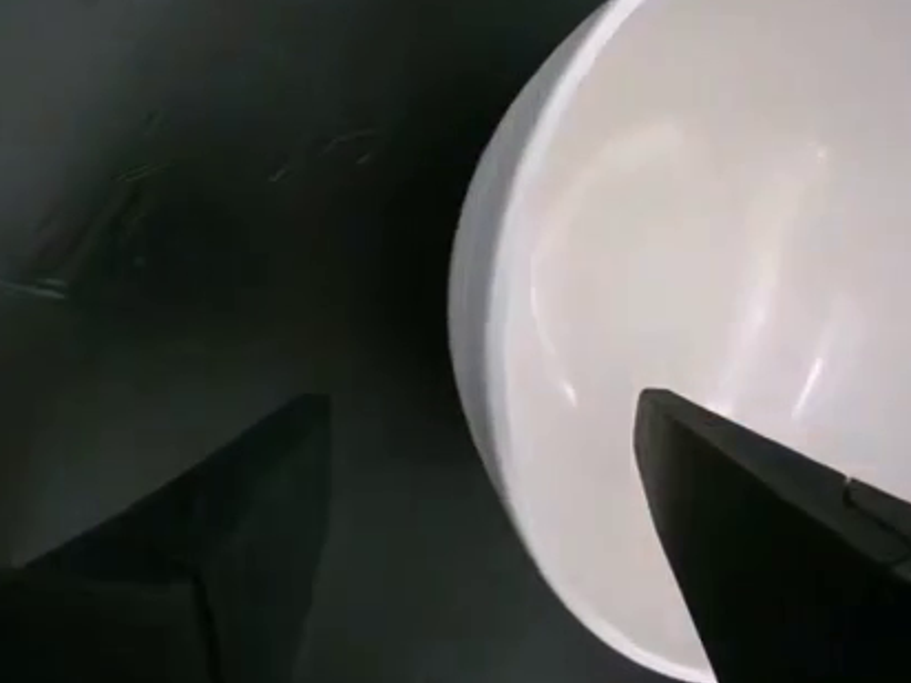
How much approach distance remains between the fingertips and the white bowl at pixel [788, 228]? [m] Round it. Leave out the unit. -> 0.09
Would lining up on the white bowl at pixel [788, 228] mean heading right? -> Yes.
